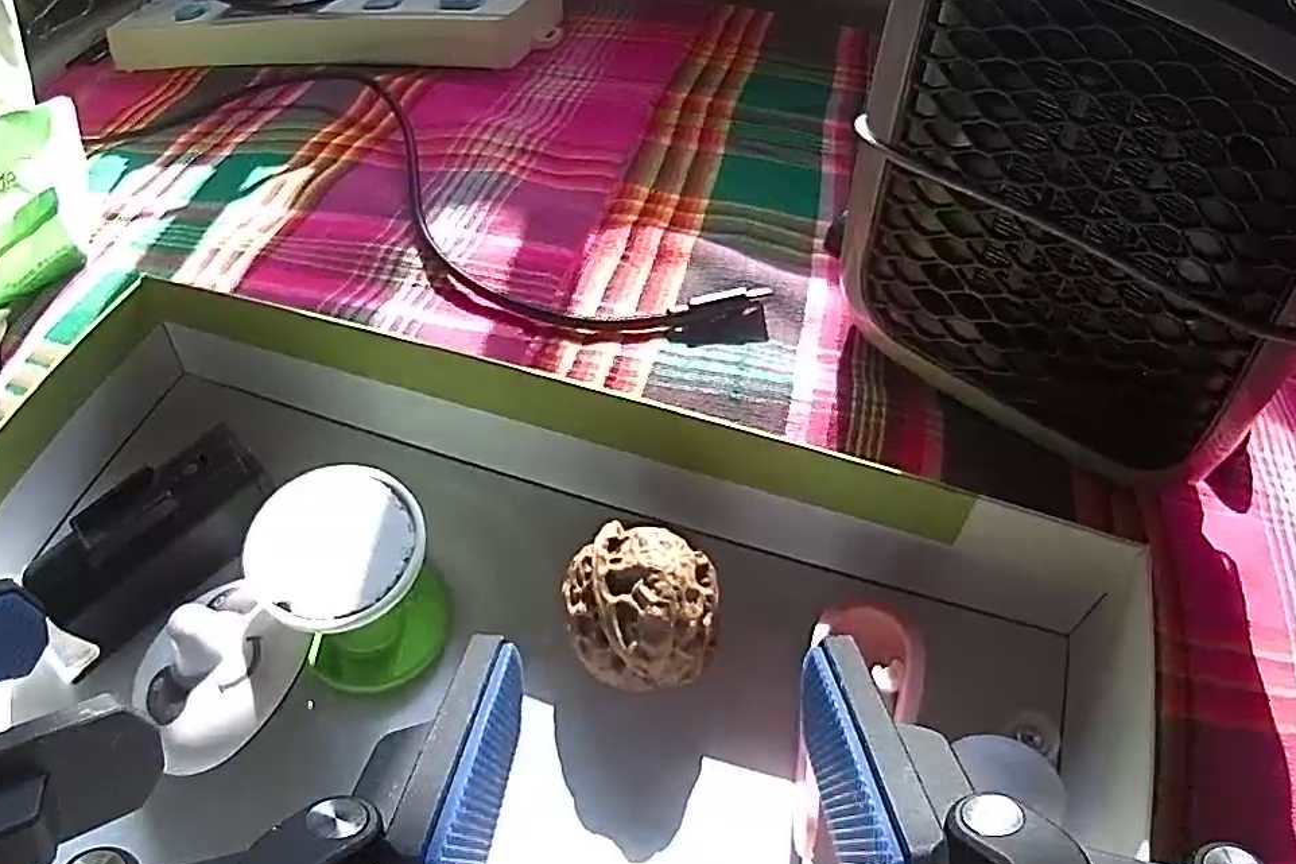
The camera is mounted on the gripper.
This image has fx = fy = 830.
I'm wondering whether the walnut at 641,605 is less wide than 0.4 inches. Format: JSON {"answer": false}
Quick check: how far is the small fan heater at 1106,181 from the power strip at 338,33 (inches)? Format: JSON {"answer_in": 13.0}
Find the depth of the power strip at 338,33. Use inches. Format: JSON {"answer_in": 12.9}
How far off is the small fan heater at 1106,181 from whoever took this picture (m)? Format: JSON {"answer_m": 0.142}
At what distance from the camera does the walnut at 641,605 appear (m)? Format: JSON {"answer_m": 0.141}
